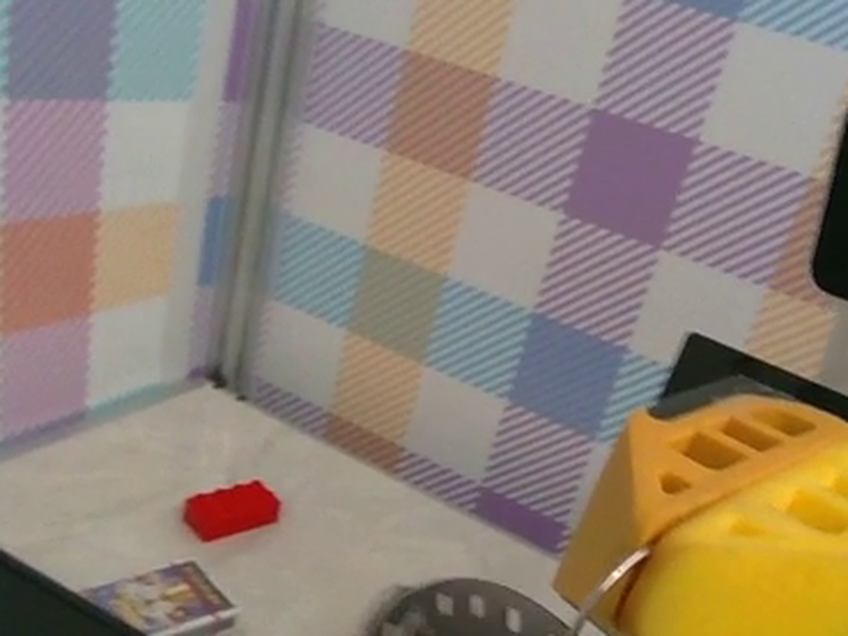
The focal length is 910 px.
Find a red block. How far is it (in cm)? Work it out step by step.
Location: (228, 510)
Edge pixels: (187, 521), (277, 499)
Size in the image = √((277 − 187)² + (521 − 499)²) = 93 px
Actual size ≈ 6.6 cm
Depth = focal length × actual size ÷ size in the image = 910 × 6.6 ÷ 93 = 64.6 cm
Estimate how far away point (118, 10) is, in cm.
66.0
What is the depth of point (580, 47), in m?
0.708
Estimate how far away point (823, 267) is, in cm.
18.0
